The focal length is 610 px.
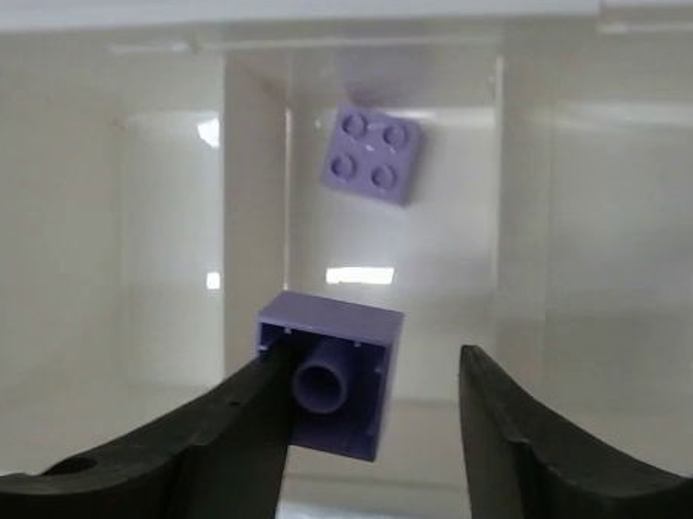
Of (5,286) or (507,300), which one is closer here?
(5,286)

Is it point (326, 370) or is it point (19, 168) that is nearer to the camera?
point (326, 370)

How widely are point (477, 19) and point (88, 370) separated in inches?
8.08

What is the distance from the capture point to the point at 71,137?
9.68 inches

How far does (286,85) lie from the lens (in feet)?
0.738

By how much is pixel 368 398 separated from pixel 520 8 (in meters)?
0.103

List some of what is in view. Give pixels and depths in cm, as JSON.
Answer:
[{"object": "long white three-compartment tray", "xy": [386, 6], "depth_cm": 15.6}, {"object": "purple brick", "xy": [334, 370], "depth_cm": 13.2}]

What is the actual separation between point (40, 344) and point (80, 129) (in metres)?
0.086

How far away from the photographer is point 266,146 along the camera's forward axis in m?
0.236

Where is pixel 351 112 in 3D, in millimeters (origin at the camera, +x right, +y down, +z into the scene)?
(2, -55, 231)

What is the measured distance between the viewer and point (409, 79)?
0.674ft

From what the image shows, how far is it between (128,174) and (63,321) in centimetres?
7.1

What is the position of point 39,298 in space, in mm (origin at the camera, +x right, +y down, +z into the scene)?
(-113, 15, 232)

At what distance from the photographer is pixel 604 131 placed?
229 mm

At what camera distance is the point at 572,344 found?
0.768 feet

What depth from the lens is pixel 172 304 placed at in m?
0.274

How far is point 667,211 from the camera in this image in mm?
225

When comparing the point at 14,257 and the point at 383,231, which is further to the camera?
the point at 383,231
